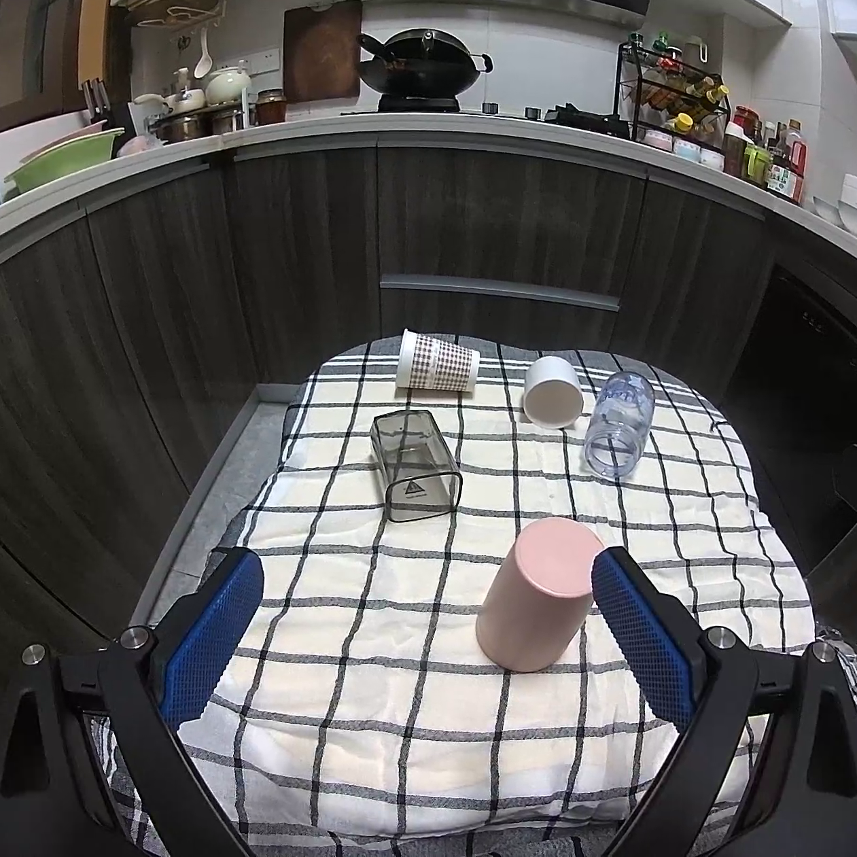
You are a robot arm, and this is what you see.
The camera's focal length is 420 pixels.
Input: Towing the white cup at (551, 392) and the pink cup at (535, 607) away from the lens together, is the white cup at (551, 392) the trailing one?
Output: no
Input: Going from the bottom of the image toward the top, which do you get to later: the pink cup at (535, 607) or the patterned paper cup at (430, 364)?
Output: the patterned paper cup
